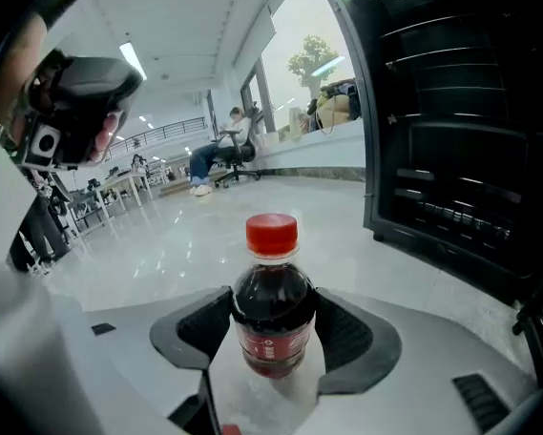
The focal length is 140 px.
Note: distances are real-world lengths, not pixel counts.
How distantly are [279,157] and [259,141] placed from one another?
0.58 m

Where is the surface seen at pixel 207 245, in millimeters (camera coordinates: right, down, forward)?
(-199, 88, 422)

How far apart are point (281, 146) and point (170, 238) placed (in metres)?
1.41

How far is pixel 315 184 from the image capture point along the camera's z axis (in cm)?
97.0

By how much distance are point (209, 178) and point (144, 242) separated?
48.74 inches

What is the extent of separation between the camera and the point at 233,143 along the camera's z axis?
5.017 ft

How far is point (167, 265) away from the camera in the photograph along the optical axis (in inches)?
13.59

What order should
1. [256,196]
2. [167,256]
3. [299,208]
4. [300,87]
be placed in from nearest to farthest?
[167,256]
[299,208]
[256,196]
[300,87]

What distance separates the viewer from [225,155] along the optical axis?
1.58 meters

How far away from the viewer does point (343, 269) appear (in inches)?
9.70

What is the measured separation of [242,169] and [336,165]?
4.309 ft

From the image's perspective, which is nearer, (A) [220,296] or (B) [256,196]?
(A) [220,296]

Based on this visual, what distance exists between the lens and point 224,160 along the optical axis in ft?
5.44

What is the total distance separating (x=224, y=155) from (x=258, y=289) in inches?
69.61

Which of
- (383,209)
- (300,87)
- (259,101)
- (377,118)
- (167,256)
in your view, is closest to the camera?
(377,118)

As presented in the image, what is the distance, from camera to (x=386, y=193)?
0.25 m

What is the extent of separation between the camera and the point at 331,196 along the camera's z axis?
679 millimetres

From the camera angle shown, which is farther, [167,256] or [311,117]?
[311,117]

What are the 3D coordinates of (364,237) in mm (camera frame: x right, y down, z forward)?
(232, 49, 324)

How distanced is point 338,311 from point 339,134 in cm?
105.4

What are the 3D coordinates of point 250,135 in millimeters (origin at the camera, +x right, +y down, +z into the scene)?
(-268, -1045, 1691)

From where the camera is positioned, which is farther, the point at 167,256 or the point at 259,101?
the point at 259,101

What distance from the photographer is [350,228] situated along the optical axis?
0.38 meters
